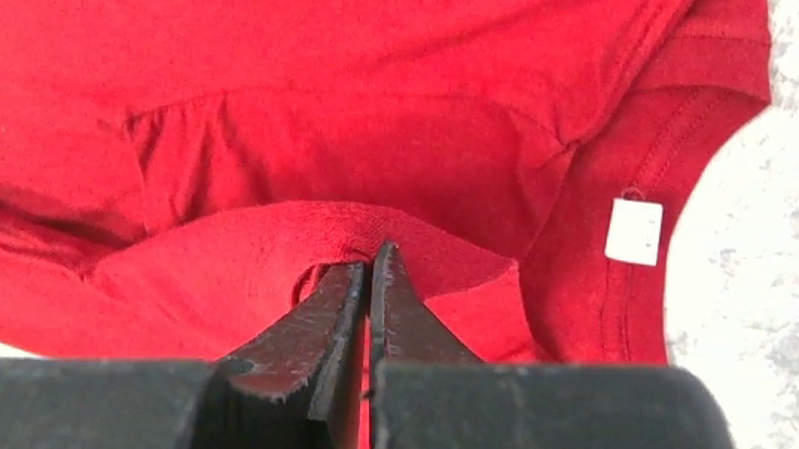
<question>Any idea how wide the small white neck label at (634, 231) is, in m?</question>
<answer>0.020 m</answer>
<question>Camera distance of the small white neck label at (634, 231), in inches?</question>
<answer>9.6 in</answer>
